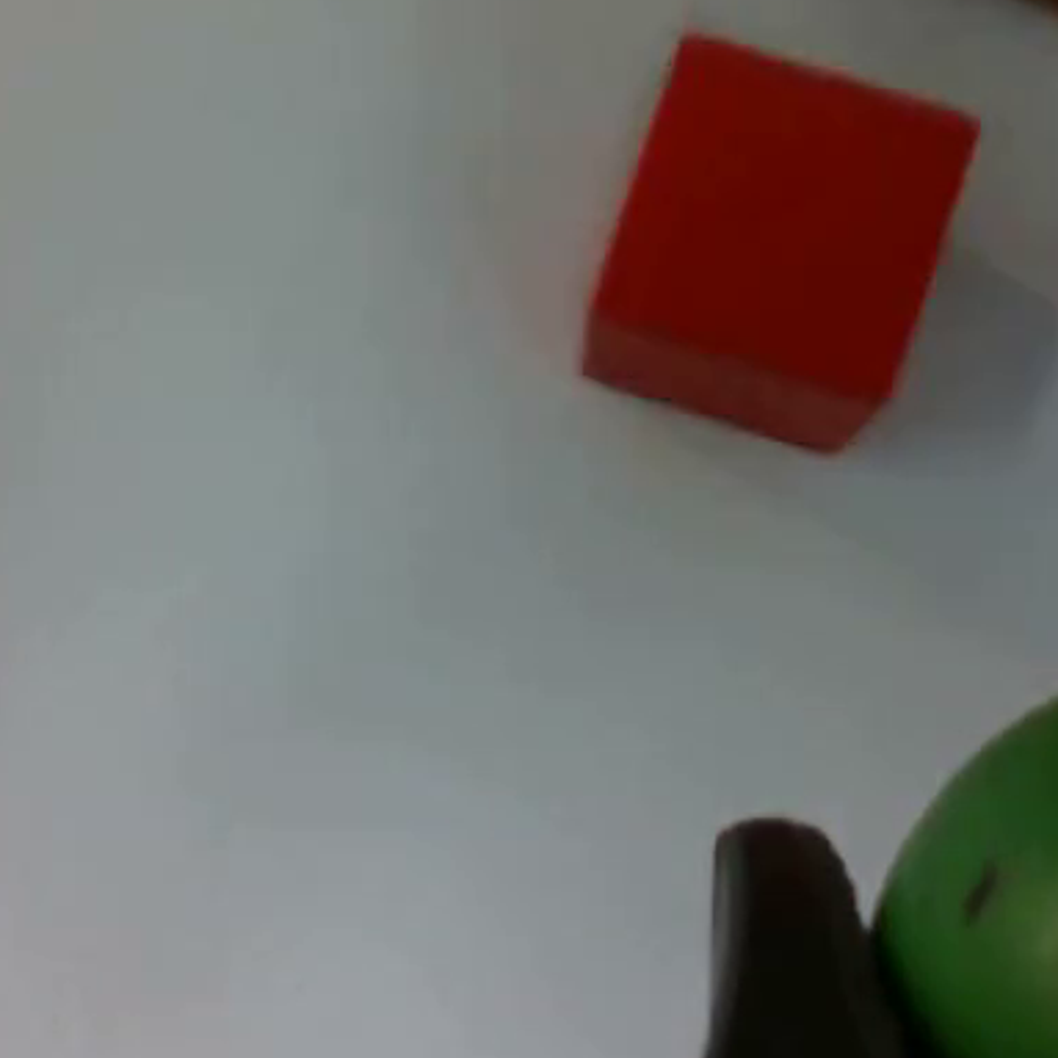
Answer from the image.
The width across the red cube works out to 48 millimeters.
